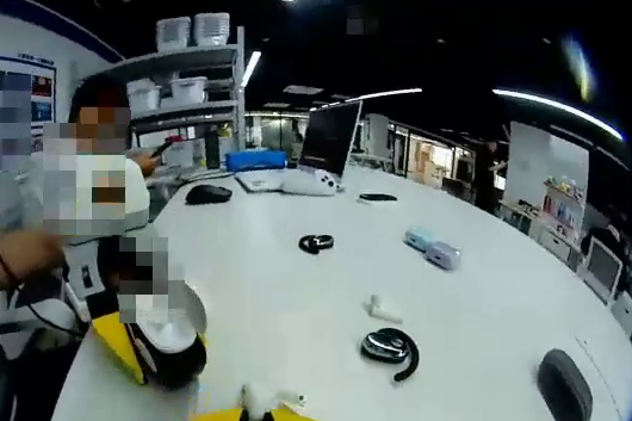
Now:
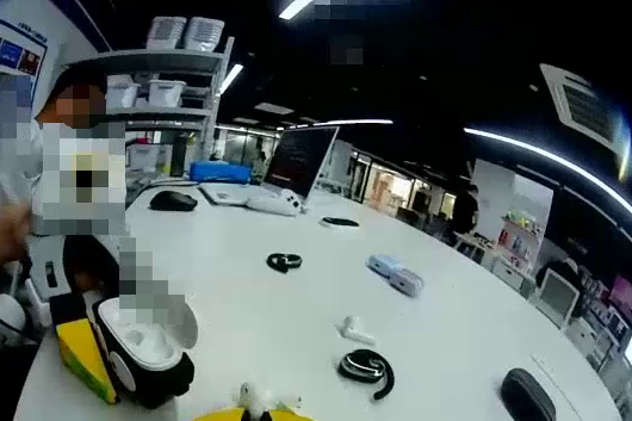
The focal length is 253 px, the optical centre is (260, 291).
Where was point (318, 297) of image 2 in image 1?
[348, 276]
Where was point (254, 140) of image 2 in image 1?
[289, 122]
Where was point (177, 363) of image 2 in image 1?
[190, 345]
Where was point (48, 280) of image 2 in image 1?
[84, 282]
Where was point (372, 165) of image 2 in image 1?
[411, 136]
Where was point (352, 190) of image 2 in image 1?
[395, 163]
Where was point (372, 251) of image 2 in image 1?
[409, 225]
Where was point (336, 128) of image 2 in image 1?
[361, 103]
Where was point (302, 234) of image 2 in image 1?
[337, 213]
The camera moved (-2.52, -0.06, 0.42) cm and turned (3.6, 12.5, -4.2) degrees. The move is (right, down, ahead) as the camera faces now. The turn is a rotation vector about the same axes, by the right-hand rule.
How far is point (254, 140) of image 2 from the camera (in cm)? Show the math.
In image 1: (289, 122)
Lens distortion: too large to triangulate
Depth by eye ≈ 533.3 cm
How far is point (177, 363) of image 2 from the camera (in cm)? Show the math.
In image 1: (190, 345)
Lens distortion: small
Without the rotation = (190, 345) rotated by (-3.6, -12.5, 4.2) degrees = (119, 360)
Disparity in x = 119 - 177 = -58 px
Pixels from centre = 119 - 260 = -141 px
Depth = (focal length · move right - pixels from centre · move ahead) / disparity = (253 · (-2.52) - (-141) · 0.42) / (-58) = (-637.56 - (-59.22)) / (-58) = -578.34 / (-58) = 10.0 cm
